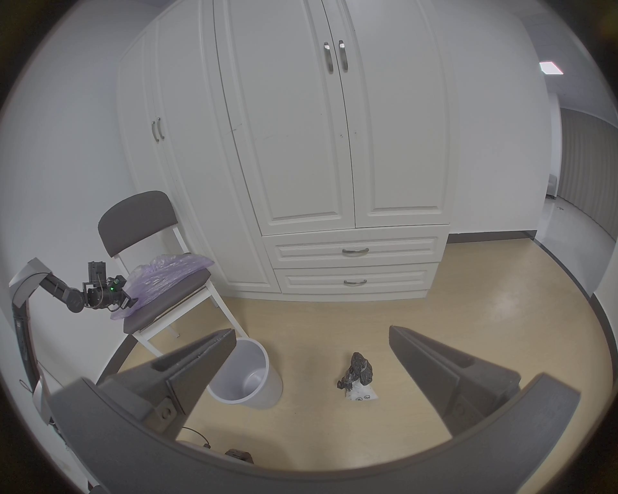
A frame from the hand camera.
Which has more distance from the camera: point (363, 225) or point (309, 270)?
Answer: point (309, 270)
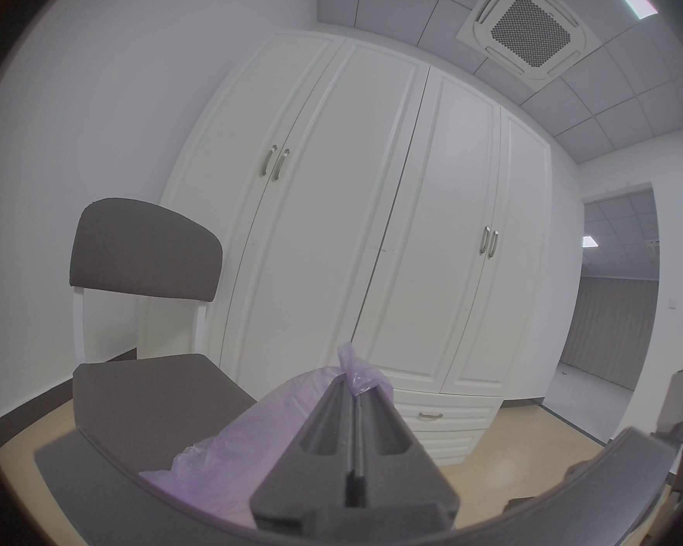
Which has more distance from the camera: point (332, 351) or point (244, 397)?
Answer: point (332, 351)
